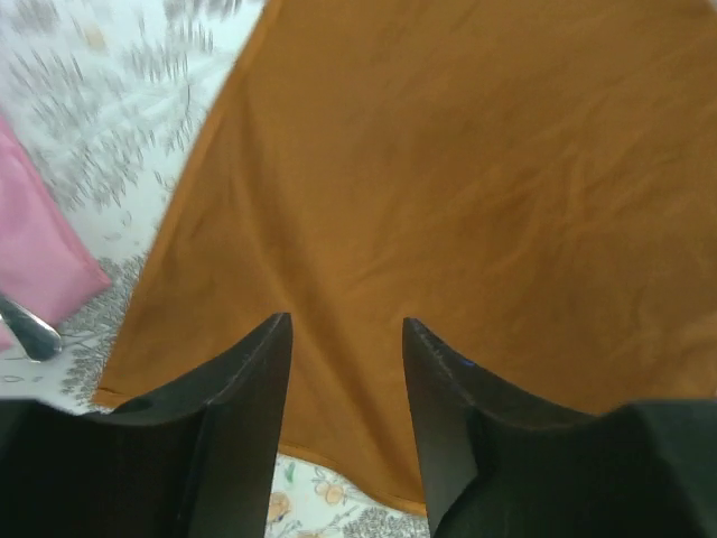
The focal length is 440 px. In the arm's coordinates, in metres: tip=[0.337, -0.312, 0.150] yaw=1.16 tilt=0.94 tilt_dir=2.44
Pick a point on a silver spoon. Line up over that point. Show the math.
Silver spoon: at (38, 339)
Where the gripper would land: (272, 303)
Gap right in the image ≈ -0.121 m
Gap up in the image ≈ -0.016 m
Image right, in the arm's axes = (cos(yaw), sin(yaw)) = (cos(1.16), sin(1.16)) = (0.399, 0.917)
Image up, in the arm's axes = (-sin(yaw), cos(yaw)) = (-0.917, 0.399)
Move = gap right × image right + gap up × image up = -0.121 × (0.399, 0.917) + (-0.016) × (-0.917, 0.399) = (-0.034, -0.117) m
New position = tip + move = (0.337, -0.312) + (-0.034, -0.117) = (0.303, -0.429) m
Length of the move = √((-0.034)² + (-0.117)²) = 0.122 m
Already lined up (within 0.02 m)? 0.122 ≥ 0.02, so no
